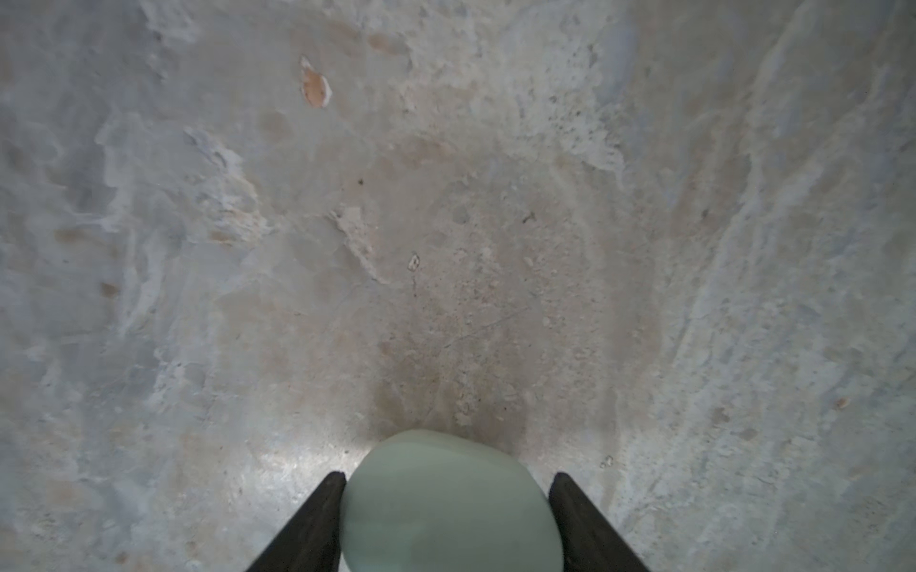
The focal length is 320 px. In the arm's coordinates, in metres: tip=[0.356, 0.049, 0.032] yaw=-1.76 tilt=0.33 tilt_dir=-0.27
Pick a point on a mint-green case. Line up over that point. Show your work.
Mint-green case: pixel (448, 505)
Going straight down, the gripper lands at: (445, 486)
Error right in the image ≈ 0.001 m
Error up in the image ≈ 0.007 m (measured in the arm's xy plane; from this camera angle, the point appears below the landing spot)
Image right, in the arm's axes = (cos(yaw), sin(yaw)) = (cos(-1.76), sin(-1.76)) = (-0.188, -0.982)
Image up, in the arm's axes = (-sin(yaw), cos(yaw)) = (0.982, -0.188)
Move = error right * image right + error up * image up = 0.001 * (-0.188, -0.982) + 0.007 * (0.982, -0.188) = (0.007, -0.002) m
Target = tip + move = (0.356, 0.049) + (0.007, -0.002) = (0.363, 0.047) m
Distance to move = sqrt(0.007^2 + (-0.002)^2) = 0.007 m
Lined up before the move (within 0.02 m)? 0.007 < 0.02, so yes
